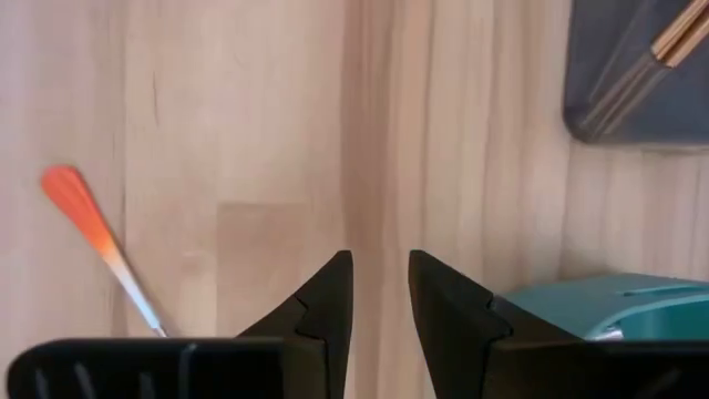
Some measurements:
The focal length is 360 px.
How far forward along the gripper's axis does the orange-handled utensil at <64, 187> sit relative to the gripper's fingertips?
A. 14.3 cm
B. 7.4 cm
B

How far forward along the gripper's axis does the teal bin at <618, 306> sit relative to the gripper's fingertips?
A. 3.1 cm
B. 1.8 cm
A

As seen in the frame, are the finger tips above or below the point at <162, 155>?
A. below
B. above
A

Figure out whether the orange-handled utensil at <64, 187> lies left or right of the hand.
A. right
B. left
B

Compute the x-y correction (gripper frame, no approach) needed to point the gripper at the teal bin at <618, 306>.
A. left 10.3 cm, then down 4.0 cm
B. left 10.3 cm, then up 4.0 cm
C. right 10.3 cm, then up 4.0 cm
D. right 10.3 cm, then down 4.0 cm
D

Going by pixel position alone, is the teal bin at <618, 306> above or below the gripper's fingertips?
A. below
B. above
A

